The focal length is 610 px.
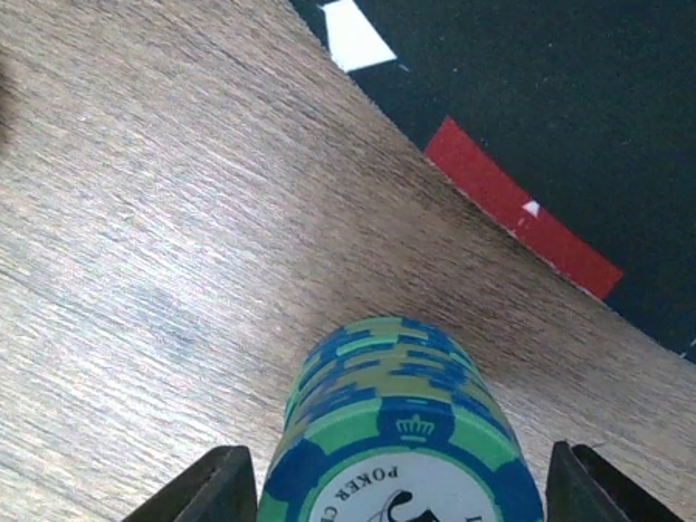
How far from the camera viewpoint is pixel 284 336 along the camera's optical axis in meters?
0.121

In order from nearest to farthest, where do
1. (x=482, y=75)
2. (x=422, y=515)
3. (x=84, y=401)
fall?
(x=422, y=515)
(x=482, y=75)
(x=84, y=401)

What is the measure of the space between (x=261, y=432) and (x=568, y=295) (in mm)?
68

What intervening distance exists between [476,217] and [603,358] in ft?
0.126

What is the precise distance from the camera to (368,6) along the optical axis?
10.3 cm

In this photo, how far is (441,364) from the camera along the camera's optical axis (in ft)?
0.315

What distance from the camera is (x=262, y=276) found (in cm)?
11.8

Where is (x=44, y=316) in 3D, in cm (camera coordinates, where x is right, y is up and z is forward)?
(-6.0, -1.1, 12.4)

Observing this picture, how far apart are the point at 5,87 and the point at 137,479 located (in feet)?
0.268

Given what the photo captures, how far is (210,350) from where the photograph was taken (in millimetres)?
122

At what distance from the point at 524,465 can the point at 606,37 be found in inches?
2.85

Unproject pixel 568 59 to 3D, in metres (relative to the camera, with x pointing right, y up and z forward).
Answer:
(0.038, 0.035, 0.102)

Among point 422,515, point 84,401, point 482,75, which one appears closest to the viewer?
point 422,515

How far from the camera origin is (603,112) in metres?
0.104

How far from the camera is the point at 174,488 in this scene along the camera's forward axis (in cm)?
7.6

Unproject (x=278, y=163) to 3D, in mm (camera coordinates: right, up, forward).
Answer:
(-13, 18, 113)

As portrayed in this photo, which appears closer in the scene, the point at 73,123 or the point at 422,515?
the point at 422,515

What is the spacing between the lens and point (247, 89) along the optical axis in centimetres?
11.0

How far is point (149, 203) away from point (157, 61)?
2.6 centimetres

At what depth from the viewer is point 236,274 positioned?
11.9cm

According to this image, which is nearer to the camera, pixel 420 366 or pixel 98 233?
pixel 420 366
